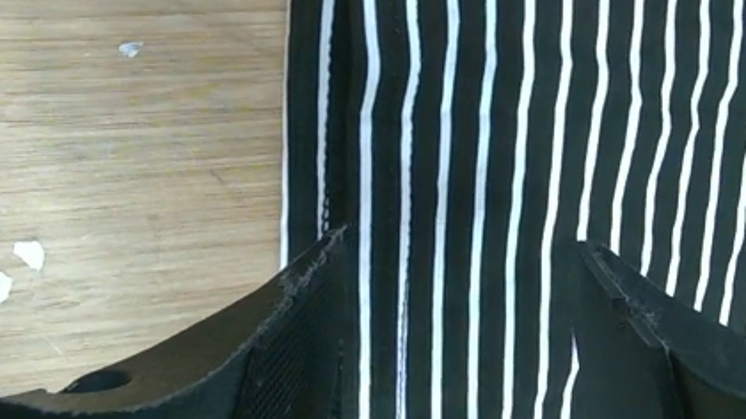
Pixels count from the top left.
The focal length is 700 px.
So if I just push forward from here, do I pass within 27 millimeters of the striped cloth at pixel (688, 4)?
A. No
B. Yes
A

